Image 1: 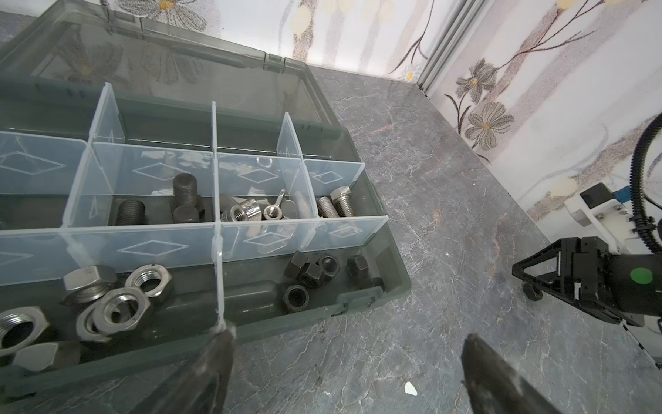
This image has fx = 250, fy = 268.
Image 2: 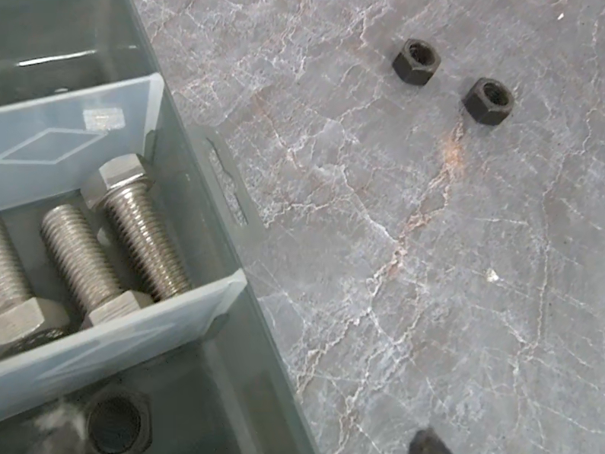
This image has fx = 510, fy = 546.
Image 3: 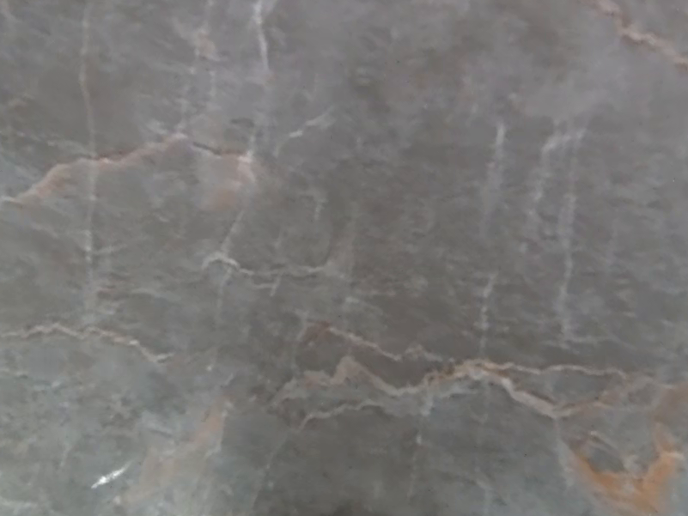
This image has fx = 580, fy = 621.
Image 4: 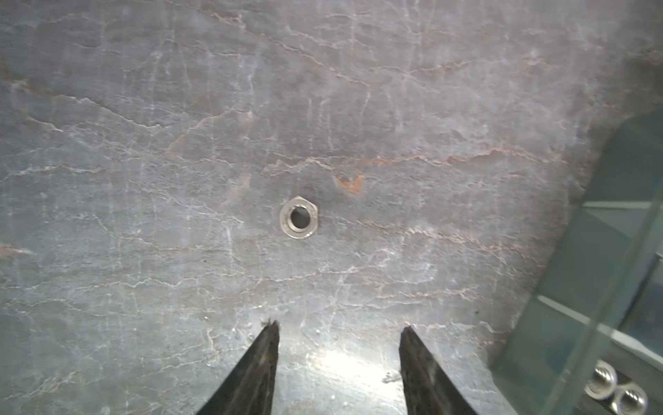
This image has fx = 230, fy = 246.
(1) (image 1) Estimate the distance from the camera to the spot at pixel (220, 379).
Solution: 3.6 inches
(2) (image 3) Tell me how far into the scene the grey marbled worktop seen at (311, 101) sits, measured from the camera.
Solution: 3.7 inches
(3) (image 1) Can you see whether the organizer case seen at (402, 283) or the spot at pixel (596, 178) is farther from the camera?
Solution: the spot at pixel (596, 178)
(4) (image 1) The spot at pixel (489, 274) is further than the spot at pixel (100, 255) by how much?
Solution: 6.4 inches
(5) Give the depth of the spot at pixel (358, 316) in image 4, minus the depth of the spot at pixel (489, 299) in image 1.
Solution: -5.5 inches
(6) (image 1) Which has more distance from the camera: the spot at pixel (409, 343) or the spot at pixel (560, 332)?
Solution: the spot at pixel (560, 332)
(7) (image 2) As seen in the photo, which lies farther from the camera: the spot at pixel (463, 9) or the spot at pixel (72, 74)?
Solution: the spot at pixel (463, 9)
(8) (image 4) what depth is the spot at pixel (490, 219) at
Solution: 6.3 inches
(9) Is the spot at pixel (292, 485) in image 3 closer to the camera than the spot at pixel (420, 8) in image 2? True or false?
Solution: true
